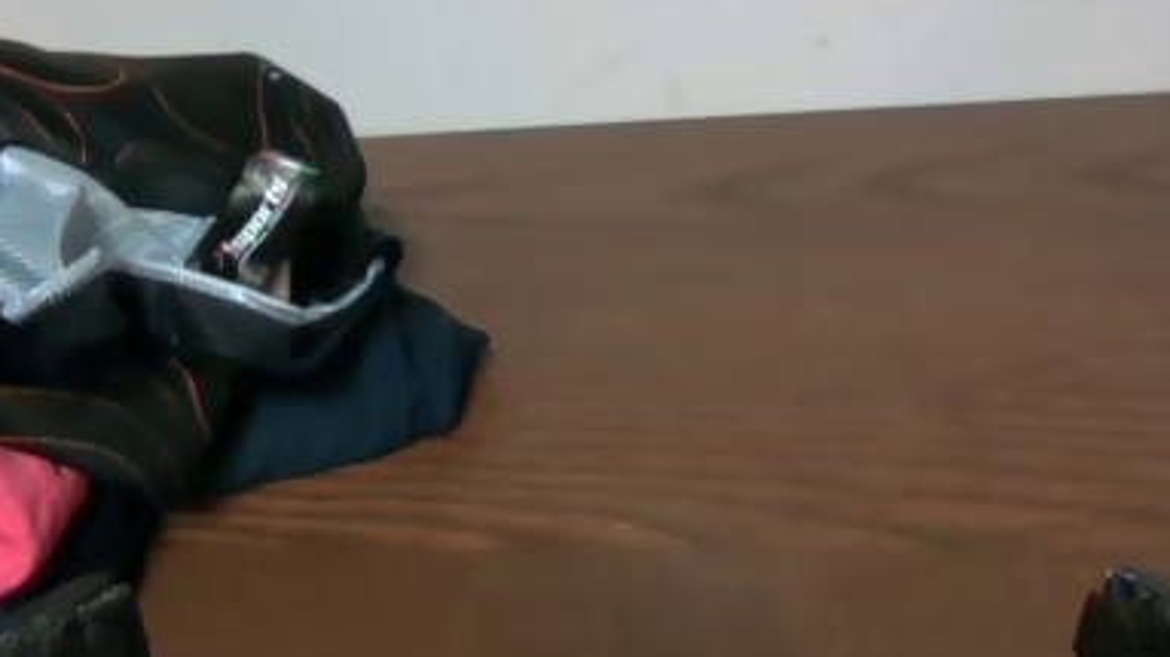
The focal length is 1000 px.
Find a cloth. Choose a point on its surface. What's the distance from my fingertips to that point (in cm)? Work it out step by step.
Where the fingertips would meet: pixel (606, 624), depth ≈ 9.5 cm
Cloth: pixel (325, 423), depth ≈ 36.7 cm
Ahead = object depth - fingertip depth = 36.7 - 9.5 = 27.2 cm
Right of the fingertips ≈ -10.7 cm
Down from the fingertips ≈ 2.2 cm
Distance = sqrt(ahead^2 + right^2 + down^2) = sqrt(27.2^2 + (-10.7)^2 + 2.2^2) = 29.3 cm
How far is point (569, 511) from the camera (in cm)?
34.3
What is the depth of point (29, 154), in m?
0.303
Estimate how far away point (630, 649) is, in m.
0.292
